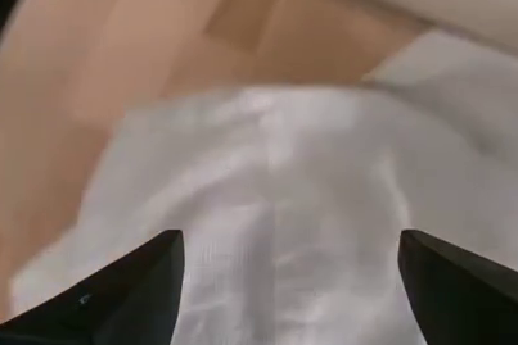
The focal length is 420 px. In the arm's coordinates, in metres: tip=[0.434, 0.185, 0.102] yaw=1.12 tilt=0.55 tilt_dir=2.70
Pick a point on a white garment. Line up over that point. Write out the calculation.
White garment: pixel (473, 154)
Going straight down, the gripper lands at: (282, 251)
Gap right in the image ≈ 0.101 m
Gap up in the image ≈ 0.051 m
Image right, in the arm's axes = (cos(yaw), sin(yaw)) = (cos(1.12), sin(1.12)) = (0.436, 0.900)
Image up, in the arm's axes = (-sin(yaw), cos(yaw)) = (-0.900, 0.436)
Move = gap right × image right + gap up × image up = 0.101 × (0.436, 0.900) + 0.051 × (-0.900, 0.436) = (-0.002, 0.113) m
New position = tip + move = (0.434, 0.185) + (-0.002, 0.113) = (0.432, 0.298) m
Length of the move = √((-0.002)² + 0.113²) = 0.113 m
Lined up before the move (within 0.02 m)? 0.113 ≥ 0.02, so no
